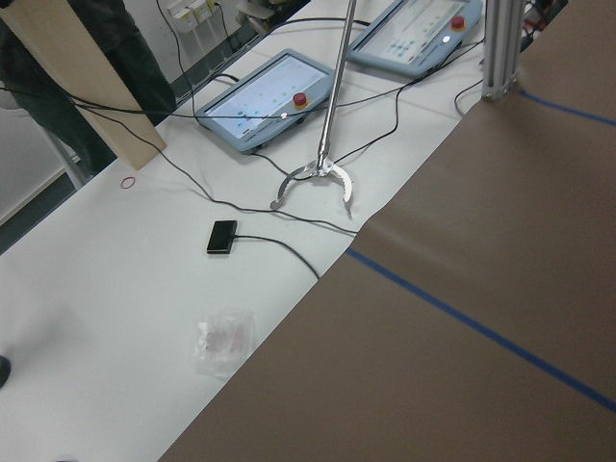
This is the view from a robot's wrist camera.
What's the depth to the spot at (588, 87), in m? Somewhere near 0.719m.
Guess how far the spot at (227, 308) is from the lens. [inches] 29.0in from the camera.
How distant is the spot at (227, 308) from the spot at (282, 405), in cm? Estimated: 24.5cm.
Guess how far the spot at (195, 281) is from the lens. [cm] Somewhere near 78.2cm.
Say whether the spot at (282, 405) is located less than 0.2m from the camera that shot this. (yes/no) no
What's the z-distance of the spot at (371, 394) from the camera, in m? Roughly 0.513m from the viewpoint.
